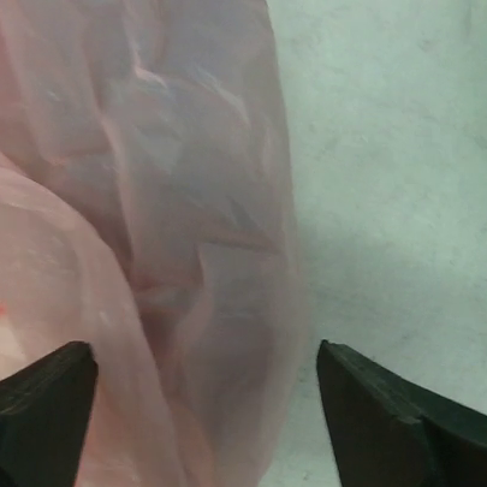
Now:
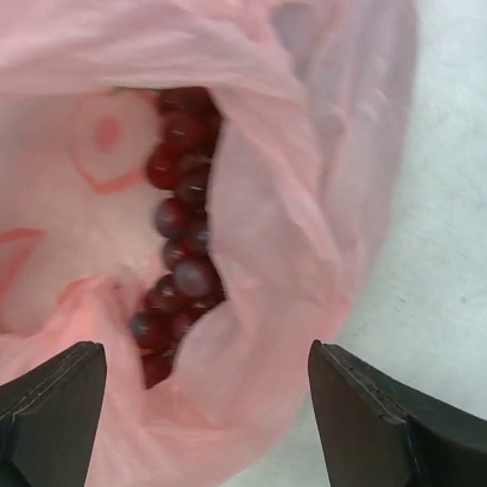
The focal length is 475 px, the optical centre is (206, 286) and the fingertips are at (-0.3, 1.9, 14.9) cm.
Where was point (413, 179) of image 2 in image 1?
[304, 225]
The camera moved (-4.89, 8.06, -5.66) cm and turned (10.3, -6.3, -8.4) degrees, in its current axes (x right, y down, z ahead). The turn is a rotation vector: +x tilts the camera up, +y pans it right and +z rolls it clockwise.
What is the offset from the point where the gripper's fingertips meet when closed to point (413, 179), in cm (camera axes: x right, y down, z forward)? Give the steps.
In image 1: (304, 225)
Lens distortion: small
Without the rotation = (304, 225) rotated by (-10.3, 6.3, 8.4) degrees = (361, 329)
Disparity in y = 329 - 179 = 150 px
Pixels from centre = 329 - 286 = 43 px
Depth = (focal length * move down - pixels from centre * move ahead) / disparity = (475 * 8.06 - 43 * (-5.66)) / 150 = (3828.5 - (-243.38)) / 150 = 4071.88 / 150 = 27.1 cm
Right of the camera = (x - centre x) * depth / focal length = (413 - 206) * 27.1 / 475 = 11.8 cm
Down from the camera = (y - centre y) * depth / focal length = (179 - 286) * 27.1 / 475 = -6.1 cm
Offset = (right, down, depth) - fingertips = (11.8, -6.1, 27.1) - (-0.3, 1.9, 14.9) = (12.1, -8.0, 12.2) cm
Between the fingers? no
